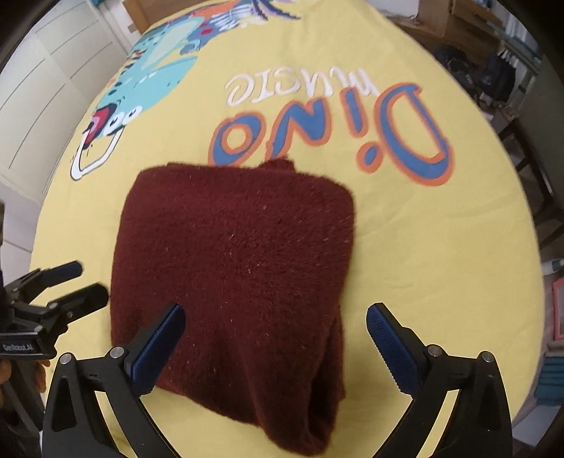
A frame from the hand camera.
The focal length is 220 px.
Query: Is a dark red fuzzy garment in the frame? (yes/no)
Result: yes
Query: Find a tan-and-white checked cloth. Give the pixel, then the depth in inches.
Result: not in view
Query: i need the depth for point column 423, row 240
Result: about 7.8 inches
Query: Can you see a yellow dinosaur-print cloth? (yes/no)
Result: yes
Query: Point column 360, row 322 is how far from point column 153, row 254?
Result: about 8.4 inches
